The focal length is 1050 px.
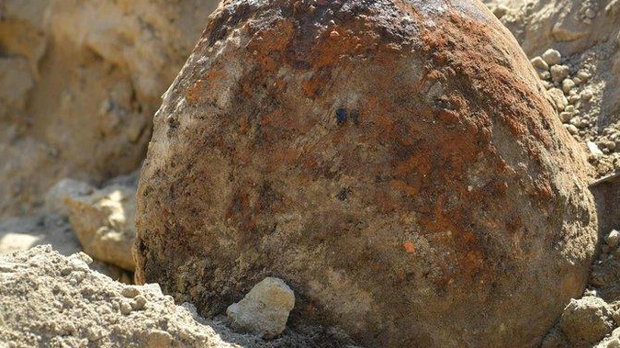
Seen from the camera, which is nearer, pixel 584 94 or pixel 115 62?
pixel 584 94

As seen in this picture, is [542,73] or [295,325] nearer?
[295,325]

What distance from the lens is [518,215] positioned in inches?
126

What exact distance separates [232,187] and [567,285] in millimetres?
1118

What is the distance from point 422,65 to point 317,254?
65cm

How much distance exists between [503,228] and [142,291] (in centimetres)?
109

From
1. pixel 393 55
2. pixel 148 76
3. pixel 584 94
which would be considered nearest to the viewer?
pixel 393 55

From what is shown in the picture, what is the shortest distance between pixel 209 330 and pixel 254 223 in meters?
0.42

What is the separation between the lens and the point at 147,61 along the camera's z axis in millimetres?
6350

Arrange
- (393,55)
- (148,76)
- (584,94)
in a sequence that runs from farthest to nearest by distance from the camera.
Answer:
(148,76) → (584,94) → (393,55)

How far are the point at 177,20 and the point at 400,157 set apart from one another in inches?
137

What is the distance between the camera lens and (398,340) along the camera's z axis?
321 cm

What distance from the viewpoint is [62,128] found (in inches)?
265

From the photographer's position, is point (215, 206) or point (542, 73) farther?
point (542, 73)

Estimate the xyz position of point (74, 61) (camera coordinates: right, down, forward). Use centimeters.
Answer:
(-149, -71, 672)

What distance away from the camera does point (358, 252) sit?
3.16 meters

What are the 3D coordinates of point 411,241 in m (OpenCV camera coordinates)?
(0.30, 0.20, 3.12)

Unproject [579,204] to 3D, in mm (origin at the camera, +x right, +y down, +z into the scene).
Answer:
(887, 100, 3434)

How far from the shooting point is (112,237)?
556 centimetres

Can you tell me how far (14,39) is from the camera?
689 cm

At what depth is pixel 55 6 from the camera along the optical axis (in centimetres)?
666

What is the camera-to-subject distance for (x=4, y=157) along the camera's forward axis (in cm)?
679

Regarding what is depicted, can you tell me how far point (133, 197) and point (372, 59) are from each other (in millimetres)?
2941
